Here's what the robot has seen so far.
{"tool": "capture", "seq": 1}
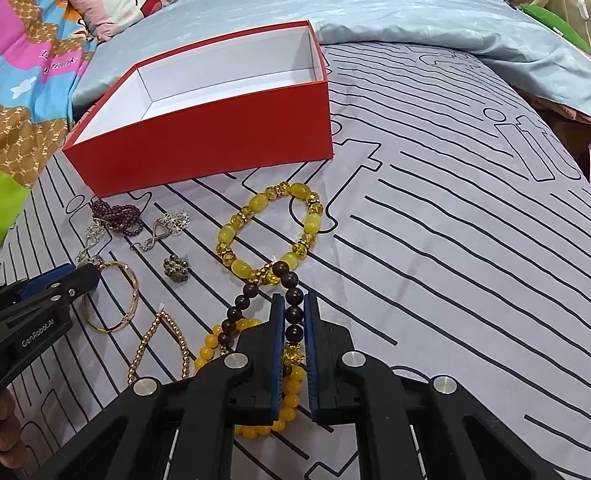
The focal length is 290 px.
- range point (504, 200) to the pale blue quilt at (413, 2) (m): 0.529
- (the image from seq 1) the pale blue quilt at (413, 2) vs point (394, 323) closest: point (394, 323)
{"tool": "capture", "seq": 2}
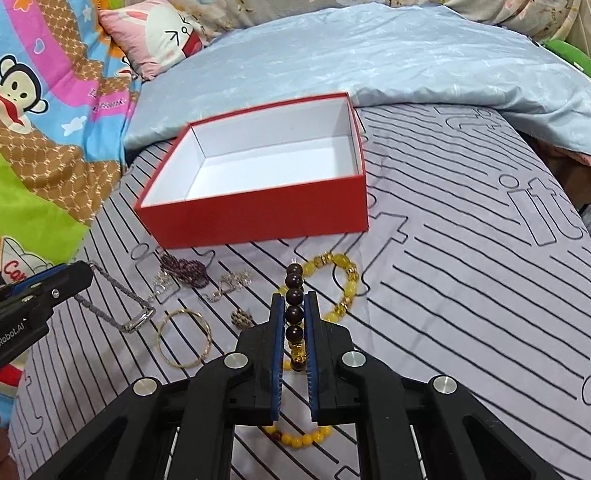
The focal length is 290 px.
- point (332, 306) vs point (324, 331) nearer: point (324, 331)
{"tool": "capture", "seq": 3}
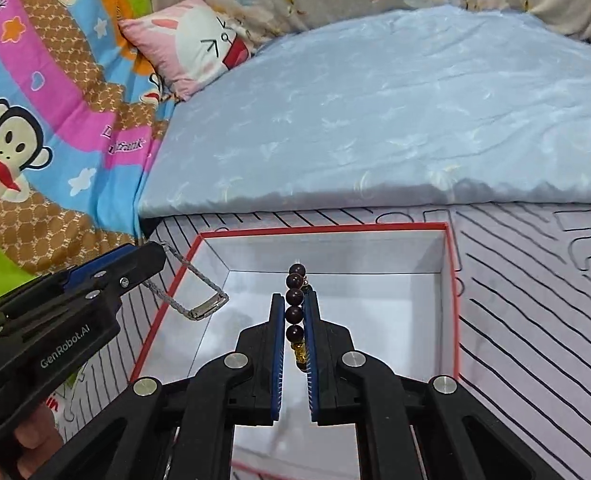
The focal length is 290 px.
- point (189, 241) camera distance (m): 0.385
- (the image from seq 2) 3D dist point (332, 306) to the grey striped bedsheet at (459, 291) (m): 0.106
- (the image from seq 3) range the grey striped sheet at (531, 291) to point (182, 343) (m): 0.320
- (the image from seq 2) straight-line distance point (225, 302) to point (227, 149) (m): 0.251
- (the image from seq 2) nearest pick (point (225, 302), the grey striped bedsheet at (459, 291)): grey striped bedsheet at (459, 291)
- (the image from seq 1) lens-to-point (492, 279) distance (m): 0.149
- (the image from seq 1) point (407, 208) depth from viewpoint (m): 0.186
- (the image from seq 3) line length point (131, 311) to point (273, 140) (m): 0.310
